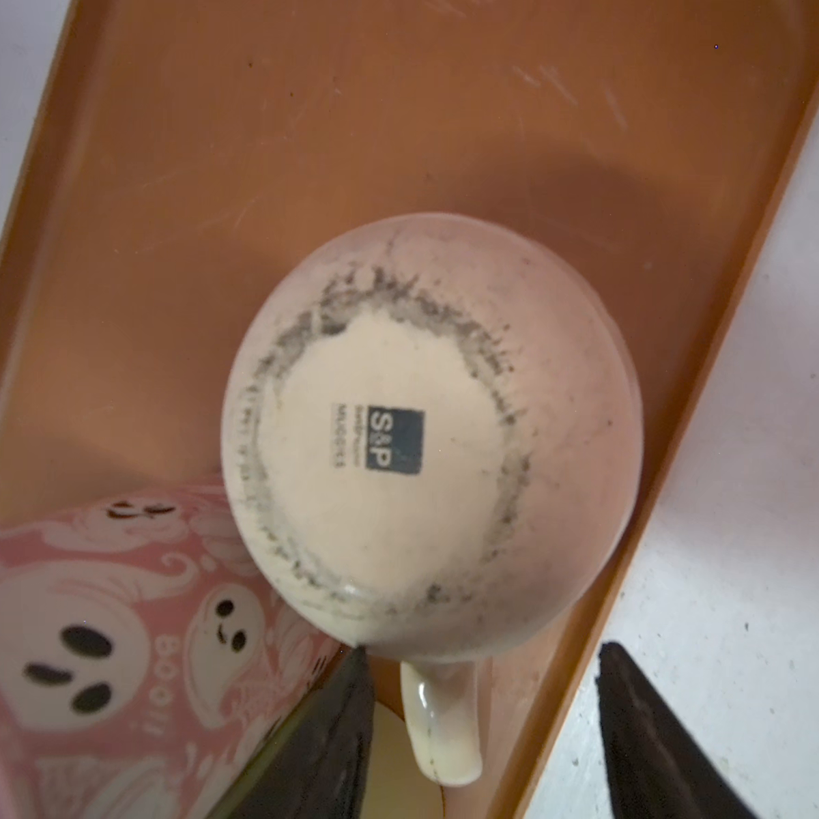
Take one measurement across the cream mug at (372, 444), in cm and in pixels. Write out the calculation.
Actual size ≈ 8.0 cm
Opposite edges: (234, 361), (595, 577)
Apparent size = √((595 − 234)² + (577 − 361)²) = 421 px
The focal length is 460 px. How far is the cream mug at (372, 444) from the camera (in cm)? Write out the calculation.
Depth = focal length × actual size / apparent size = 460 × 8.0 / 421 = 8.7 cm
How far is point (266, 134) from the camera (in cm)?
17.8
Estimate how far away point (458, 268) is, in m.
0.081
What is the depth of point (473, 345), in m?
0.078
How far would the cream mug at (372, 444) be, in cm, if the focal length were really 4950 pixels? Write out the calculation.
Depth = focal length × actual size / apparent size = 4950 × 8.0 / 421 = 94.1 cm
